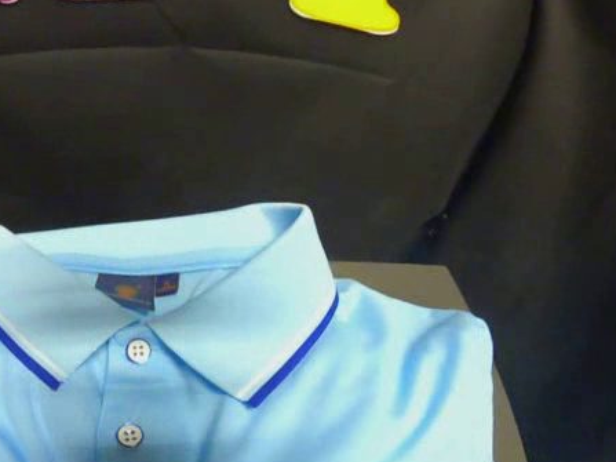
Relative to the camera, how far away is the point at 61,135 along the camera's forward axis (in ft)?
1.805

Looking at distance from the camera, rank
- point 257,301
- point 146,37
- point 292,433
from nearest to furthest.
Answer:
point 292,433 < point 257,301 < point 146,37

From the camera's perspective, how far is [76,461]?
0.128 m

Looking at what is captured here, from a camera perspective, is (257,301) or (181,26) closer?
(257,301)

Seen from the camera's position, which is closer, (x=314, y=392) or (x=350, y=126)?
(x=314, y=392)

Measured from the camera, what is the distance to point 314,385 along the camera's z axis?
18.3 centimetres

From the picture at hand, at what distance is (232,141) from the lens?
0.655 metres

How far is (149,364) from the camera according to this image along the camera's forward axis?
0.550 ft

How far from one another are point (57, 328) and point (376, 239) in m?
0.761

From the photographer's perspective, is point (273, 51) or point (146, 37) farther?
point (273, 51)

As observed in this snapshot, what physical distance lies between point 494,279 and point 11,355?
2.720ft

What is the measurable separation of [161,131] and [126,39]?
164 mm

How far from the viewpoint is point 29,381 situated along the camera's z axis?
5.85 inches

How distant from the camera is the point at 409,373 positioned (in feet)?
0.661

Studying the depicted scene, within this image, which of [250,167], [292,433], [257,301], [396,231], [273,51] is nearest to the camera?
[292,433]

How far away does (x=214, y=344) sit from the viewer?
0.580 ft

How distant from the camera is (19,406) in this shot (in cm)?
13.8

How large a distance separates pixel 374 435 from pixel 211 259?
0.129 m

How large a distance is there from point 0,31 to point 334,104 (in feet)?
1.524

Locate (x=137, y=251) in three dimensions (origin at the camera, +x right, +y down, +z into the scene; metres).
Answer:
(-0.090, 0.011, 0.228)

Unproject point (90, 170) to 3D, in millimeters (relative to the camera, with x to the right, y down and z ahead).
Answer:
(-302, -112, 599)

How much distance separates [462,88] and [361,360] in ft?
2.143

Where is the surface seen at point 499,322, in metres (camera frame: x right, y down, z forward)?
(0.390, 0.167, 0.823)
